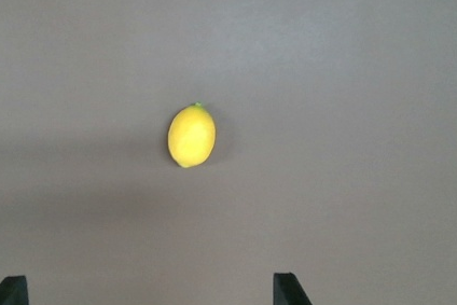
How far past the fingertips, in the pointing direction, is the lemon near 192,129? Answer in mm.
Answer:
411 mm
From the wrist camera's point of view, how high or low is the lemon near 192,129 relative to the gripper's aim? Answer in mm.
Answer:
11 mm up
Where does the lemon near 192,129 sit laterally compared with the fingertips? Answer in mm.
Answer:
32 mm right
